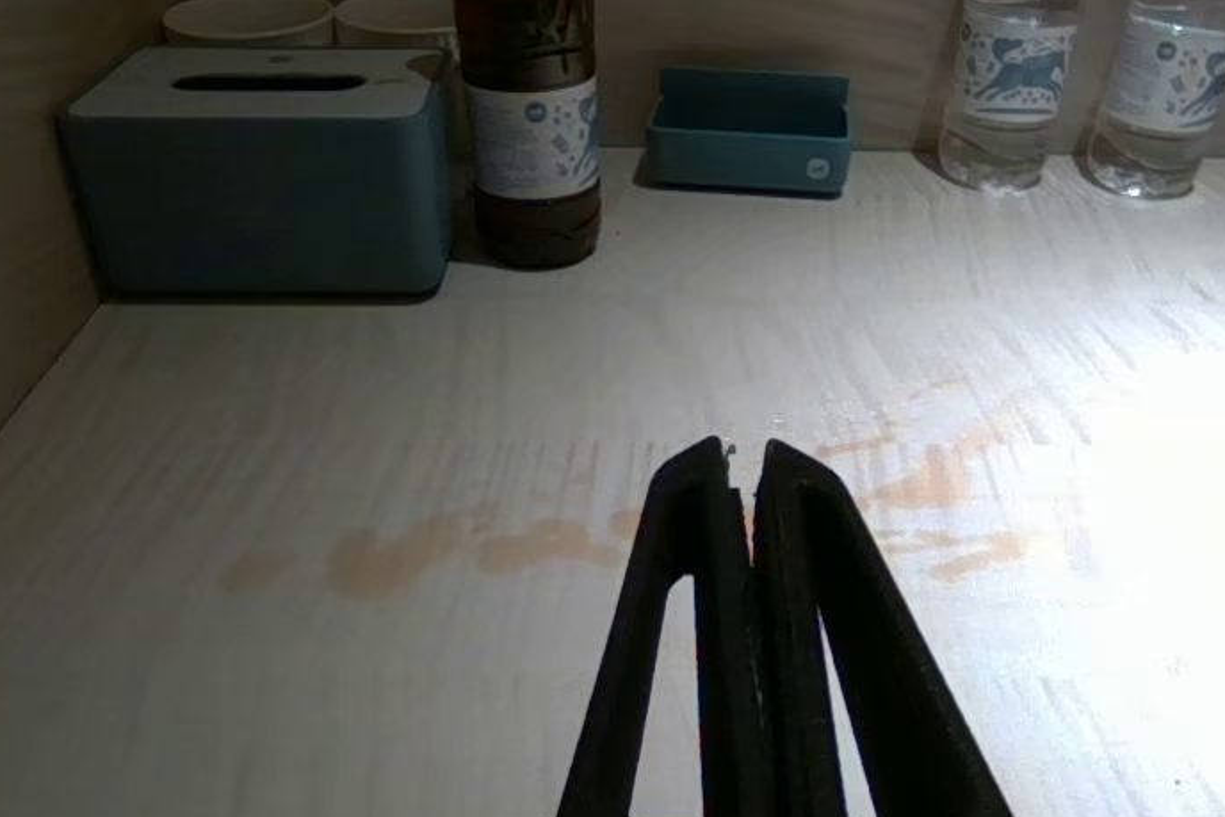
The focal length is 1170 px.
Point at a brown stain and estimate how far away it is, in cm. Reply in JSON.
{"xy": [378, 566], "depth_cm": 40.7}
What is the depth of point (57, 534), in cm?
42.0
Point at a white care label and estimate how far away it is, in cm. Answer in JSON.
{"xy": [529, 125], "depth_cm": 53.5}
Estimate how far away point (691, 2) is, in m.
0.67
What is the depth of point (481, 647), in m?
0.38
